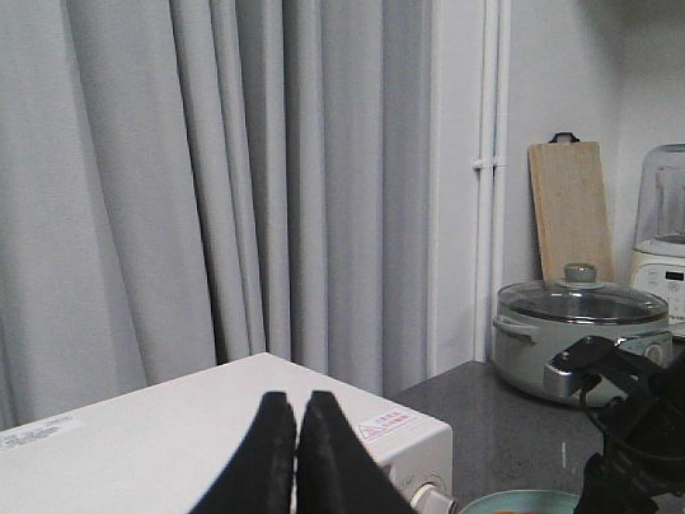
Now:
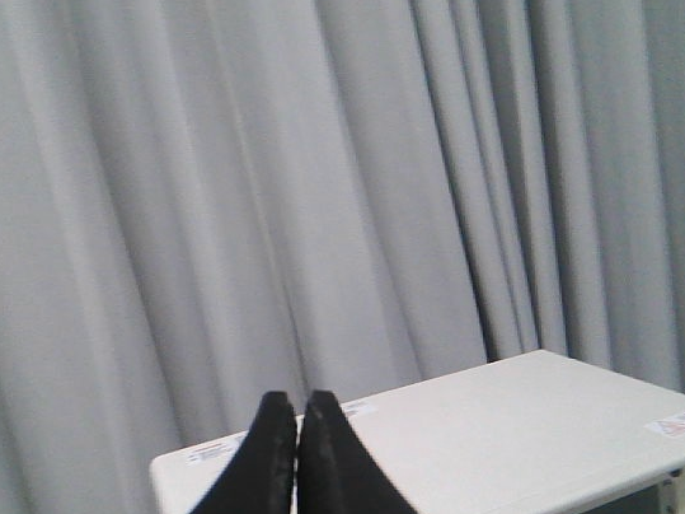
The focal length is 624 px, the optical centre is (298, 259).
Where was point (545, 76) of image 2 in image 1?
[290, 90]
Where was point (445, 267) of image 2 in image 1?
[181, 267]
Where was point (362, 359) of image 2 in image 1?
[81, 362]
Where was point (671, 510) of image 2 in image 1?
hidden
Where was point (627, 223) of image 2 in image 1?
[349, 238]
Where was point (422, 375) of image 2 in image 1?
[148, 380]
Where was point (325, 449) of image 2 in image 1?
on the gripper
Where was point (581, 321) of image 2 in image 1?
[305, 326]
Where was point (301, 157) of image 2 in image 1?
[23, 128]
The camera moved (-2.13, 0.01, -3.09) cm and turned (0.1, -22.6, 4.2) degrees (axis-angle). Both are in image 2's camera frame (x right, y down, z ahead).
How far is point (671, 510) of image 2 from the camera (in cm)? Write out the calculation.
In image 1: hidden, so can't triangulate
Depth: about 37.0 cm
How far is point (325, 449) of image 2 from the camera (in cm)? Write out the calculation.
In image 1: it moves with the camera, so can't triangulate
Depth: about 8.9 cm
